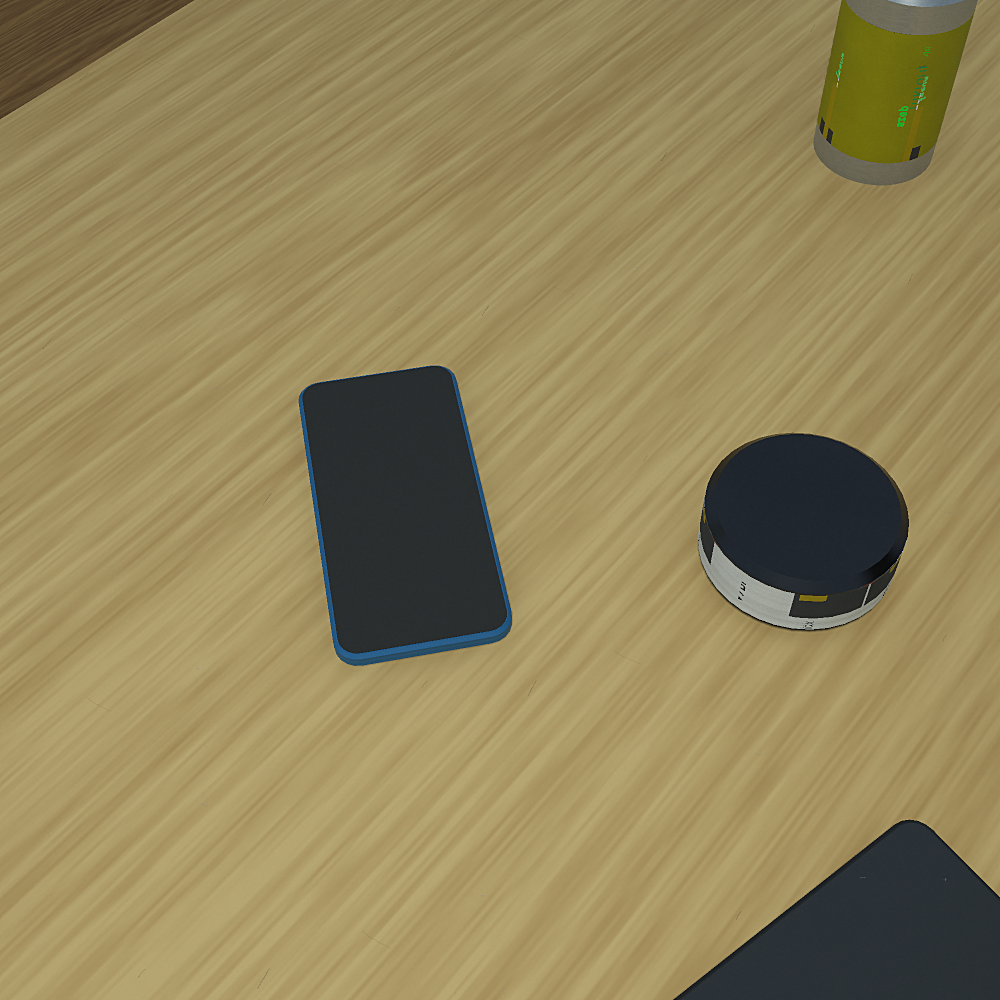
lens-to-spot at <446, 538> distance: 0.614 m
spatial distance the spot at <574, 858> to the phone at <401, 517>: 0.171 m
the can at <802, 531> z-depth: 0.582 m
